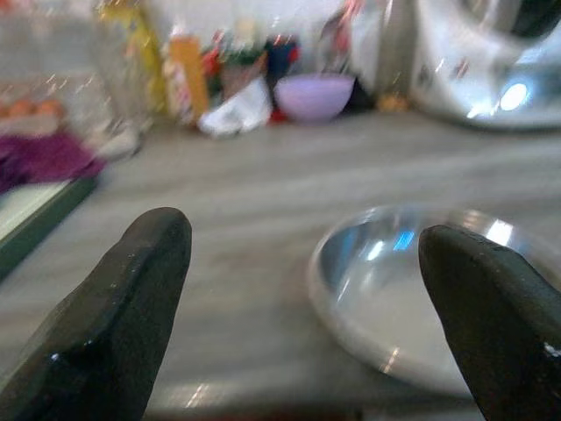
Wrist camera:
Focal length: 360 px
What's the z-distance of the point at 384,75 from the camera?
approx. 72.3 cm
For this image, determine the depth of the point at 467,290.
approx. 7.9 cm
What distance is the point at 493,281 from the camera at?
approx. 7.0 cm
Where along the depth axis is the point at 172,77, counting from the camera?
approx. 58.3 cm
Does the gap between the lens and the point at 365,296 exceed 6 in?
yes
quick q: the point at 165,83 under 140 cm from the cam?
yes
